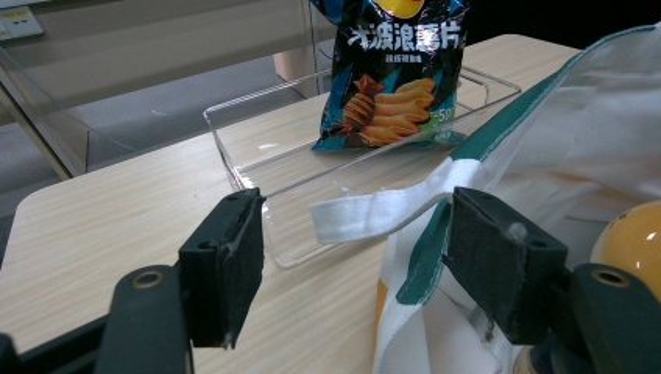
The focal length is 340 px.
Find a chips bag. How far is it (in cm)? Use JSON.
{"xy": [399, 38], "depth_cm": 28.9}
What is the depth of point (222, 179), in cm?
36.6
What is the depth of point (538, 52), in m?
0.558
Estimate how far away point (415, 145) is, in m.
0.384
